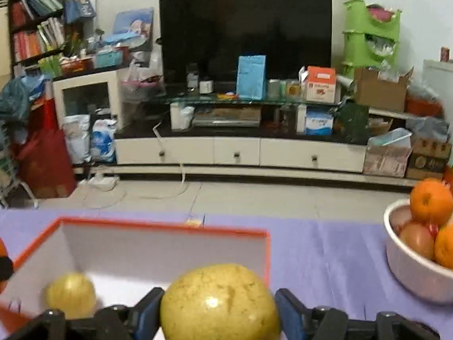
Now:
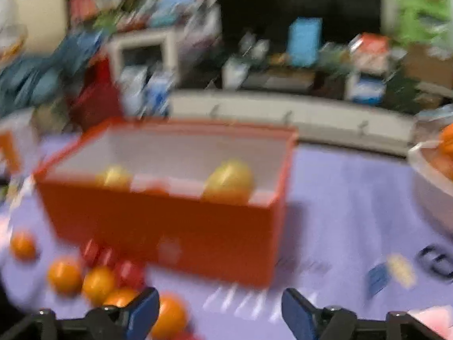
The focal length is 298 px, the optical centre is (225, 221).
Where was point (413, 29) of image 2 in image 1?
[362, 53]
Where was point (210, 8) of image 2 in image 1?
[153, 44]
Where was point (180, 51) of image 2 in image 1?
[125, 91]
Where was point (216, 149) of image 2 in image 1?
[182, 247]
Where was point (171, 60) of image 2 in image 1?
[116, 101]
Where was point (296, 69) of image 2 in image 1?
[244, 104]
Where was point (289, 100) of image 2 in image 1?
[238, 139]
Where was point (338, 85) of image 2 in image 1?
[289, 114]
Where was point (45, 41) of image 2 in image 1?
out of view
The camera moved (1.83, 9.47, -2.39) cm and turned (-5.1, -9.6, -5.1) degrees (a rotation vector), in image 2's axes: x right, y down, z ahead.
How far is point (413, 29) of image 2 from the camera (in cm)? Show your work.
Same point in image 1: (362, 53)
Lens distortion: too large to triangulate
Estimated depth ≈ 121.1 cm
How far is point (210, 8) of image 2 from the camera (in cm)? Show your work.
Same point in image 1: (153, 44)
Lens distortion: too large to triangulate
Estimated depth ≈ 172.3 cm
